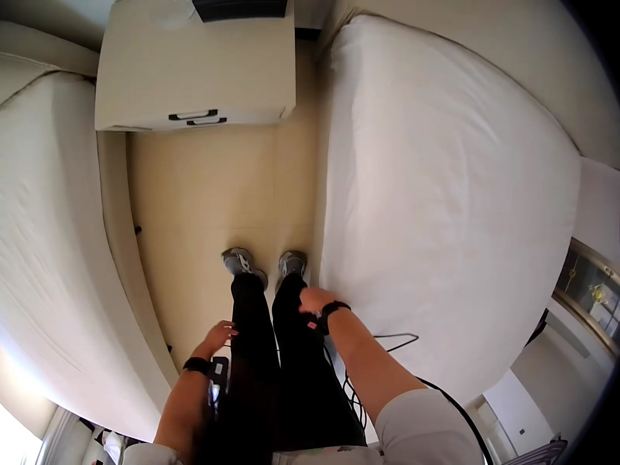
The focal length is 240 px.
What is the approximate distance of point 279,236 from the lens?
102.3cm

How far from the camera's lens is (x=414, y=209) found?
49.0 centimetres

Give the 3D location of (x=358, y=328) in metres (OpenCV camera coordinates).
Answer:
(0.095, 0.179, 0.415)

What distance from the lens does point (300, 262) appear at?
0.98 m

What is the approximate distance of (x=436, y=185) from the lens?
474mm

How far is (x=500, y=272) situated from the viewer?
0.61m

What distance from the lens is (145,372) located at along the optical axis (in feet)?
2.09

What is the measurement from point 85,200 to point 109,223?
0.15 meters

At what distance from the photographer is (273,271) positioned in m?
1.04

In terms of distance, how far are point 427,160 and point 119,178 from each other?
931mm

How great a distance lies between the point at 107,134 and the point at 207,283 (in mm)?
797

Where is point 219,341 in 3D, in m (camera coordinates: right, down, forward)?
(-0.204, 0.258, 0.487)

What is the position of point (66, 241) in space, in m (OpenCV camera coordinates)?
(-0.695, 0.031, 0.412)

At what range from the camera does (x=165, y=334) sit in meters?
1.11

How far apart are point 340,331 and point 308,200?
2.161 feet

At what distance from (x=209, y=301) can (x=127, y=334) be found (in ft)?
1.54

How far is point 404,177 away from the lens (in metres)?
0.46
